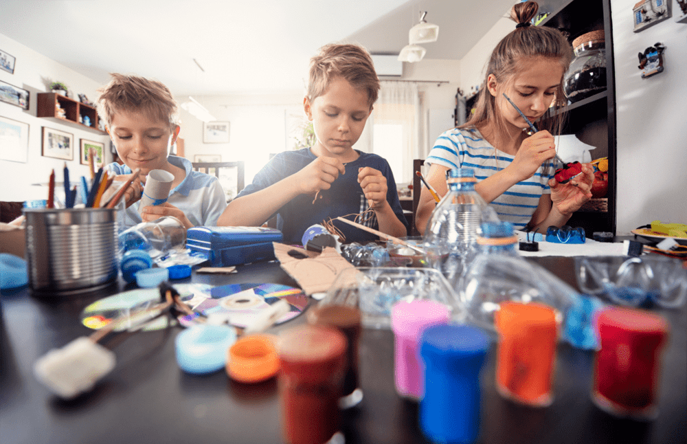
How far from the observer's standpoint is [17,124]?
10.5ft

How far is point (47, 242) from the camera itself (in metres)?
0.39

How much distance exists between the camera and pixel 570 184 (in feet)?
3.36

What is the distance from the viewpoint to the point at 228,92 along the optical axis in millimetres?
4941

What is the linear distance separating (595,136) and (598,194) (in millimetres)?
389

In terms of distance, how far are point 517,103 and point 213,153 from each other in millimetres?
4940

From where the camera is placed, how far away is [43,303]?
1.26 ft

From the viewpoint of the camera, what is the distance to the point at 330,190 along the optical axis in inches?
44.8

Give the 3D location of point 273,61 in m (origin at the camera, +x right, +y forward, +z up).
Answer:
(-0.87, 3.88, 2.01)

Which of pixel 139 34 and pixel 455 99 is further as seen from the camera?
pixel 455 99

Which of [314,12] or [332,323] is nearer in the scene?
[332,323]

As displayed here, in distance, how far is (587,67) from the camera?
3.98 feet

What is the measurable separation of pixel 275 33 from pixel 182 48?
1.11 metres

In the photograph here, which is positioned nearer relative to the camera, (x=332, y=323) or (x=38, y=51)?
(x=332, y=323)

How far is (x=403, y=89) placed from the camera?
429cm

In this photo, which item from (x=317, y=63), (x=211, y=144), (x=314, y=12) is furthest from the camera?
(x=211, y=144)

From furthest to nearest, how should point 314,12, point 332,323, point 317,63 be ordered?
point 314,12 > point 317,63 > point 332,323

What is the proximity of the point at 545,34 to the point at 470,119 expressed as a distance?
36 centimetres

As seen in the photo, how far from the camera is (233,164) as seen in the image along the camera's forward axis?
2.06 metres

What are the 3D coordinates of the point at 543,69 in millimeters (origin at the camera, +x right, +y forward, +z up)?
(645, 999, 494)

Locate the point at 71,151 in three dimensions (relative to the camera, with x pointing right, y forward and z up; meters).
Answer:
(-3.43, 3.89, 0.89)

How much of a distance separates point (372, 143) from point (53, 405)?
4368 mm

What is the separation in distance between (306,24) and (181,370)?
3546 mm
